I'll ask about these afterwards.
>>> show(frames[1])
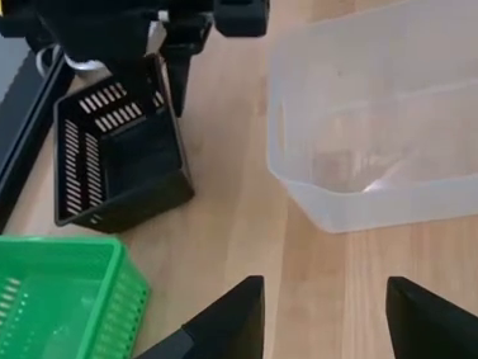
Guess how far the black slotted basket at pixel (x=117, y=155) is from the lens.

It's about 0.42 meters away.

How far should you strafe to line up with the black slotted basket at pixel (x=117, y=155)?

Maybe 0.19 meters to the left.

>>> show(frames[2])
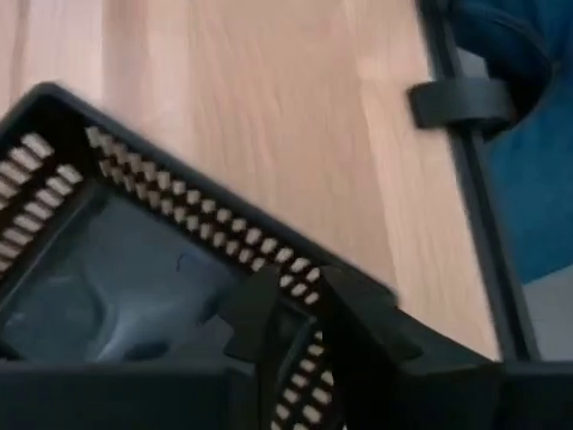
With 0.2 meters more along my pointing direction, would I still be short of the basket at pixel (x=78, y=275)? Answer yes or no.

No

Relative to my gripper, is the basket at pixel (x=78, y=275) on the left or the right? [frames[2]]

Left!

